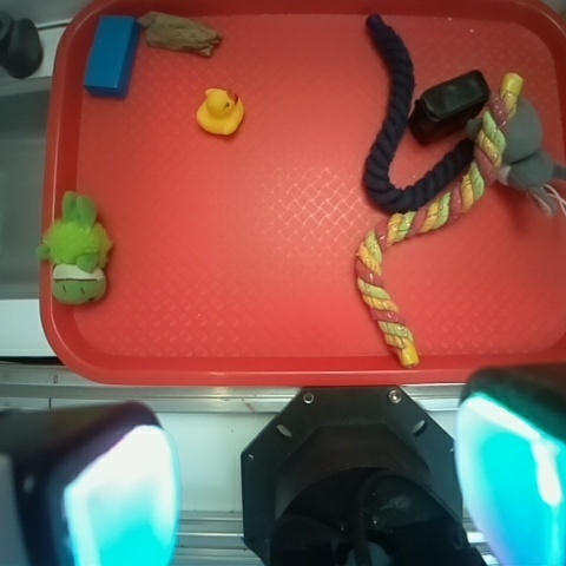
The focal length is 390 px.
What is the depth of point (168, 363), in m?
0.271
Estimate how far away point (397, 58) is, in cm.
28.4
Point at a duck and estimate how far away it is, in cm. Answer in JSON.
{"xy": [221, 112], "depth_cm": 27.5}
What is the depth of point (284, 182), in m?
0.285
